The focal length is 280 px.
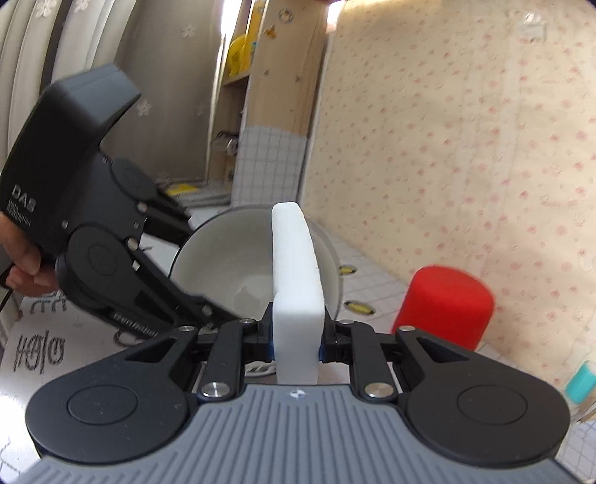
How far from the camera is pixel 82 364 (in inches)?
5.45

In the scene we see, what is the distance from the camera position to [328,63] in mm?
430

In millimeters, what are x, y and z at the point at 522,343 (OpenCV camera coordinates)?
(233, 104, 208)

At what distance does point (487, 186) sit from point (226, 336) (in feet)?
0.931

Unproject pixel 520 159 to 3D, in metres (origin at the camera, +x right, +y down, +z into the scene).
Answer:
(0.216, -0.083, 0.200)

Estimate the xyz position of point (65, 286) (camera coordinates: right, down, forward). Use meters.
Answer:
(-0.109, 0.020, 0.094)

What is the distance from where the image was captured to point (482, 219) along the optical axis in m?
0.249

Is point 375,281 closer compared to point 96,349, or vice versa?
point 96,349

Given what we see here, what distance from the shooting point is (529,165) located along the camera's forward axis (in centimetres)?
19.3

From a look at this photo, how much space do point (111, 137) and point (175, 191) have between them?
0.201m

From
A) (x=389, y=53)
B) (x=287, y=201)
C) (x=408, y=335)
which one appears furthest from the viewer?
(x=287, y=201)

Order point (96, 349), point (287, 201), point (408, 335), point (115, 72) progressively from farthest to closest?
point (287, 201) → point (96, 349) → point (115, 72) → point (408, 335)

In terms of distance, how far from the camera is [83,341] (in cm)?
15.6

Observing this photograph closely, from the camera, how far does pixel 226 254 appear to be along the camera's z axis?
0.636ft

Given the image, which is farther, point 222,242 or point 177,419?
point 222,242

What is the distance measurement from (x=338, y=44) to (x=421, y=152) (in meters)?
0.271

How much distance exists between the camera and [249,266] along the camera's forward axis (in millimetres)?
198

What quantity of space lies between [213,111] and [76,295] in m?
0.609

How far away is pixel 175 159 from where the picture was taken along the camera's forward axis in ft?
1.912

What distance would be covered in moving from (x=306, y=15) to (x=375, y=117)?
10.60 inches

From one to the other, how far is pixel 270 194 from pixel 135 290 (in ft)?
1.374

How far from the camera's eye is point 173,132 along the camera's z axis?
54.6 cm

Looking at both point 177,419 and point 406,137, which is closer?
point 177,419
